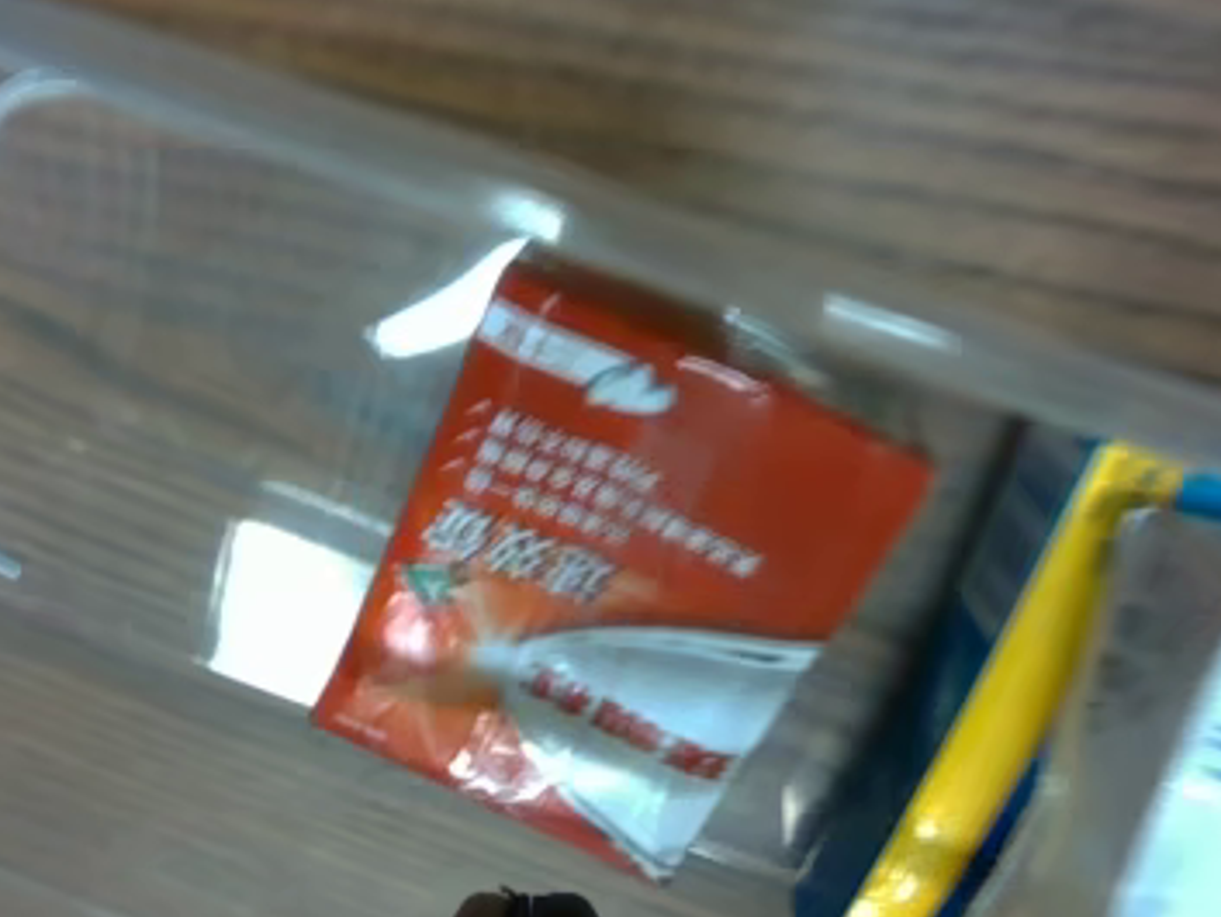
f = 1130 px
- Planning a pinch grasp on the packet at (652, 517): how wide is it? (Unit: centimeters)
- The real-world width of the packet at (652, 517) is close to 6.8 centimeters.
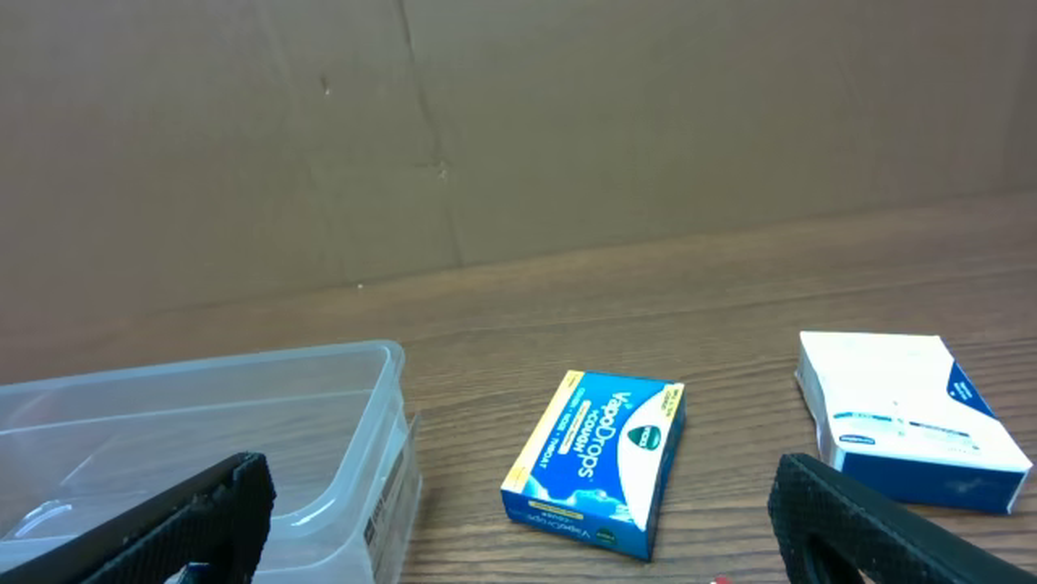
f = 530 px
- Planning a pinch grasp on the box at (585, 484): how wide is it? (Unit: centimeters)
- The real-world width of the box at (585, 484) is close to 8.0 centimeters.
